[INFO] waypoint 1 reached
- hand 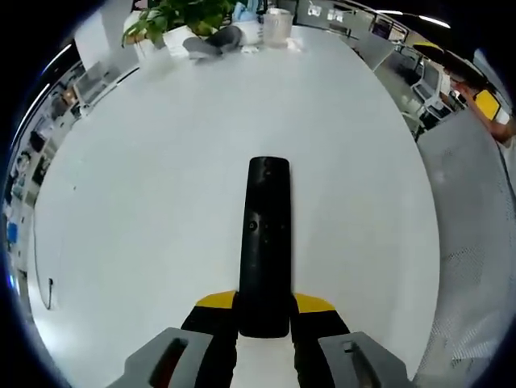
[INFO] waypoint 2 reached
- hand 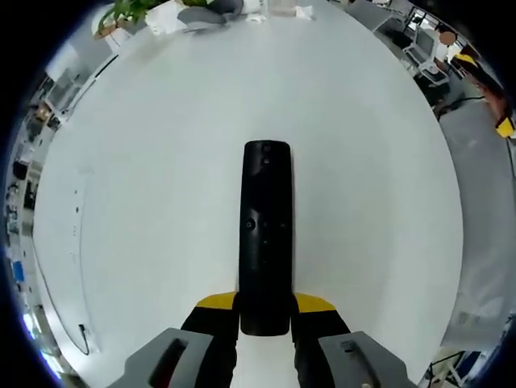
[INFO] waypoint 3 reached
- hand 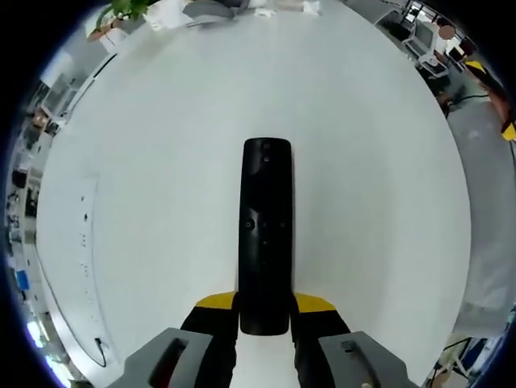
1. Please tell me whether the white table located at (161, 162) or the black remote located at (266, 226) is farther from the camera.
white table
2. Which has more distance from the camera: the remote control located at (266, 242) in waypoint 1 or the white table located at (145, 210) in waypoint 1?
white table
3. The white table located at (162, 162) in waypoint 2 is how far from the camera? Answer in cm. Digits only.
13.8
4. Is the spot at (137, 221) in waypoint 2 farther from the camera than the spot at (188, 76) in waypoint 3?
no
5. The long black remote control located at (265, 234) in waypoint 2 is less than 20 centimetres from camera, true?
yes
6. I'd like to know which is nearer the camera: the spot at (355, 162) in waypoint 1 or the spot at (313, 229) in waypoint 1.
spot at (313, 229) in waypoint 1
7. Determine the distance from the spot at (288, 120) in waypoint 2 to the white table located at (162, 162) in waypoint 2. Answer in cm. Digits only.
12.8
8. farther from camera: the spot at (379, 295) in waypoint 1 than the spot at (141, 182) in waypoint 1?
no
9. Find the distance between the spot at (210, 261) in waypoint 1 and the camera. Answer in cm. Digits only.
13.2
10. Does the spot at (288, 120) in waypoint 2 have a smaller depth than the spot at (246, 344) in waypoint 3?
no
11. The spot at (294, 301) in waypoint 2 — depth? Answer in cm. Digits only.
9.3
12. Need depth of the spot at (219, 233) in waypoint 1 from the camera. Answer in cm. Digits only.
14.1
